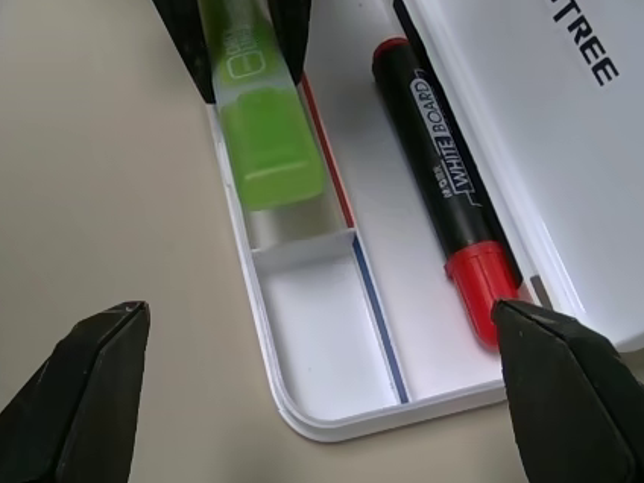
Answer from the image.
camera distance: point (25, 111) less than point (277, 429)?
no
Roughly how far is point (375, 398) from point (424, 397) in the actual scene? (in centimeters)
1.5
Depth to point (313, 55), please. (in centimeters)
25.1
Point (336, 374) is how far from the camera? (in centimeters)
18.6
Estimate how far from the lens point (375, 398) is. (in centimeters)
18.3
